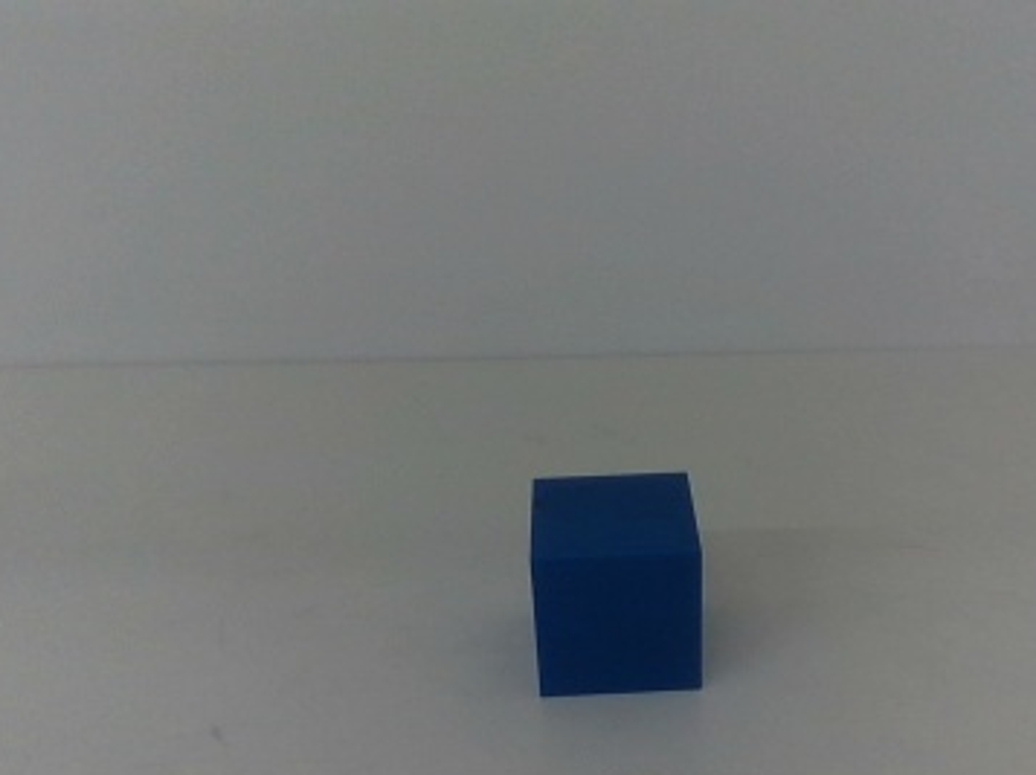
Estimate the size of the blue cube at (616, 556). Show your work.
Real size ≈ 6.7 cm
Edge pixels: (616, 477), (616, 692)
Size in pixels = 692 - 477 = 215 px
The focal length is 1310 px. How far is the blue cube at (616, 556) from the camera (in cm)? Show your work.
Depth = focal length * real size / size in pixels = 1310 * 6.7 / 215 = 40.8 cm
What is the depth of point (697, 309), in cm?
64.9
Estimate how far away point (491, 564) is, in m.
0.477
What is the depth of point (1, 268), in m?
0.644
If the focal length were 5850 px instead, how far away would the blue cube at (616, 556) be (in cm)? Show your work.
Depth = focal length * real size / size in pixels = 5850 * 6.7 / 215 = 182.3 cm
